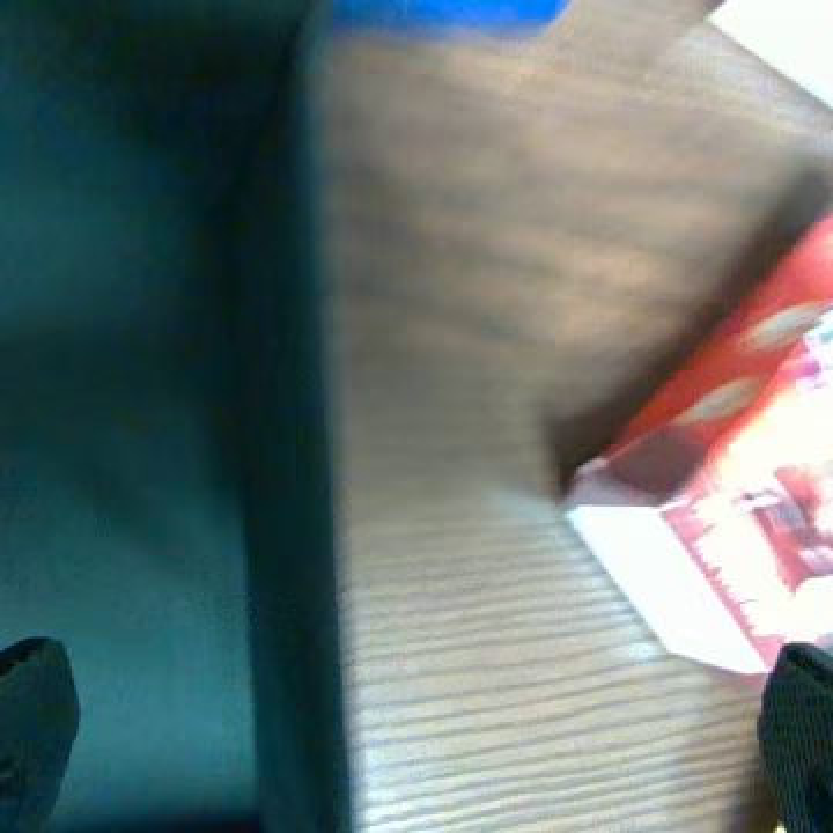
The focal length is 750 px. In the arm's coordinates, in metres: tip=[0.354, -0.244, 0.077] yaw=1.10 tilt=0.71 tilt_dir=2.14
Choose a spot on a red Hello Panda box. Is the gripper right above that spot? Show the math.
Red Hello Panda box: at (801, 440)
Spot straight below the gripper: (342, 652)
Offset right in the picture ≈ 0.120 m
Offset up in the picture ≈ 0.041 m
Picture right, in the arm's axes = (cos(yaw), sin(yaw)) = (cos(1.10), sin(1.10)) = (0.454, 0.891)
Picture up, in the arm's axes = (-sin(yaw), cos(yaw)) = (-0.891, 0.454)
Move = offset right × picture right + offset up × picture up = 0.120 × (0.454, 0.891) + 0.041 × (-0.891, 0.454) = (0.018, 0.126) m
Goal = tip + move = (0.354, -0.244) + (0.018, 0.126) = (0.372, -0.118) m
Distance to move = √(0.018² + 0.126²) = 0.127 m
Lined up (within 0.02 m)? 0.127 ≥ 0.02, so no
